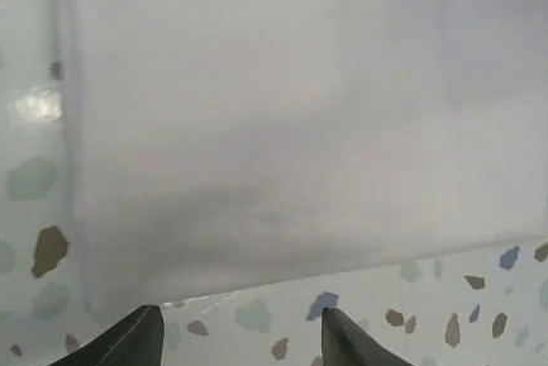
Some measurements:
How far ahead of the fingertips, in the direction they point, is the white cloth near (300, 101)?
11.6 cm
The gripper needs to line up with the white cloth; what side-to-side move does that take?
right: 2.4 cm
